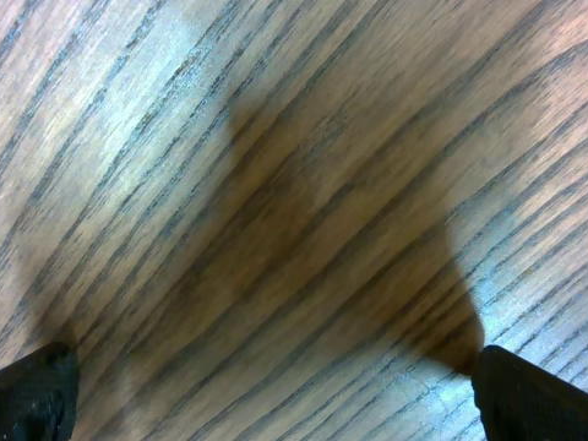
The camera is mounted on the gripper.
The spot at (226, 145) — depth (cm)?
Approx. 8.4 centimeters.

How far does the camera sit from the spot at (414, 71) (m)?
Approx. 0.081 meters.

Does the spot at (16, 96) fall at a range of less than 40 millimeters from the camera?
No.

